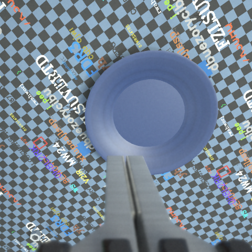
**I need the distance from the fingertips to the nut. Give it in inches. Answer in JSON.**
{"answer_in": 14.8}

